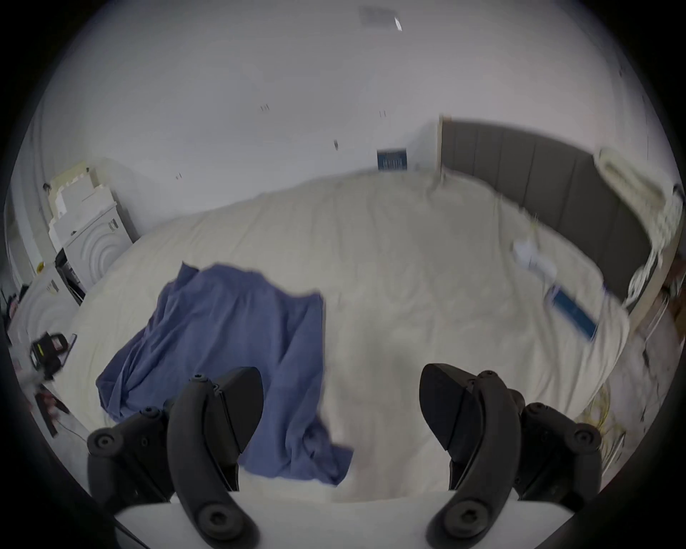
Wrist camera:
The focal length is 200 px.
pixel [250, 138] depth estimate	84.3 cm
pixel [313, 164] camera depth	98.7 cm
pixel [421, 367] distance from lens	23.9 cm
